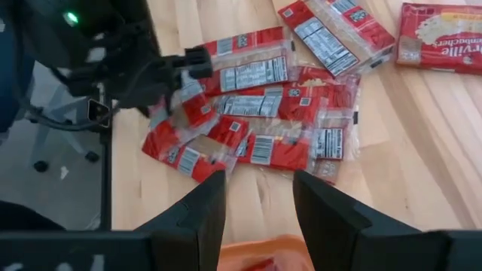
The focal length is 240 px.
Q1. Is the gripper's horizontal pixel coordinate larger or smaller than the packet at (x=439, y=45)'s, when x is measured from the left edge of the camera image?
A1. smaller

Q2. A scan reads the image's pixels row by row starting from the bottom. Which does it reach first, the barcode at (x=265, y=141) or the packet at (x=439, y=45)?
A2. the barcode

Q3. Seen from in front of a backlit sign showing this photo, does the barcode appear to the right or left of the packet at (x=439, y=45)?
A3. left

